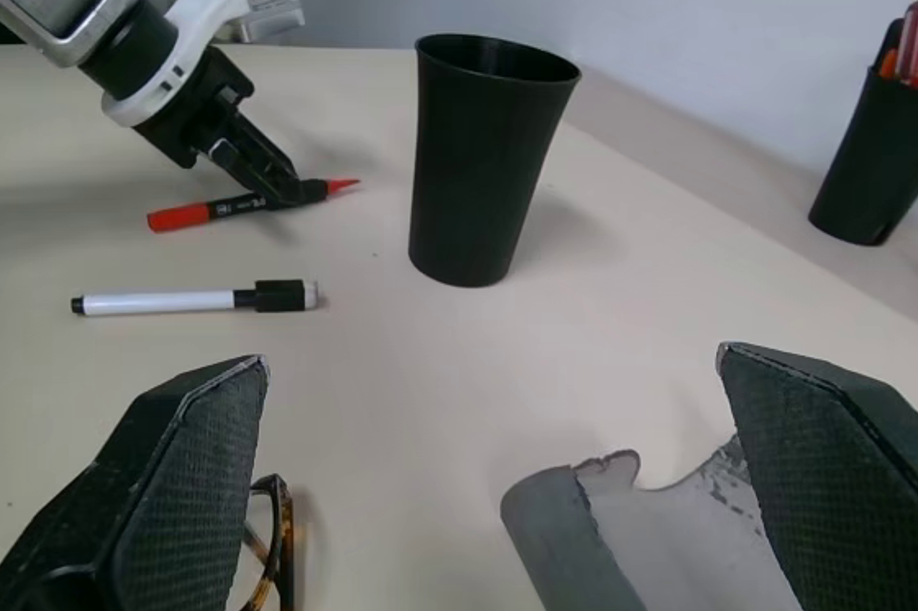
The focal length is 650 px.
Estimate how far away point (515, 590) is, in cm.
21.2
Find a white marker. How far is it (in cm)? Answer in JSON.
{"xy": [190, 298], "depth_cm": 30.0}
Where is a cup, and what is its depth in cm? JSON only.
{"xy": [487, 159], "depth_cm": 30.6}
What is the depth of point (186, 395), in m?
0.075
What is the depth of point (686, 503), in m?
0.250
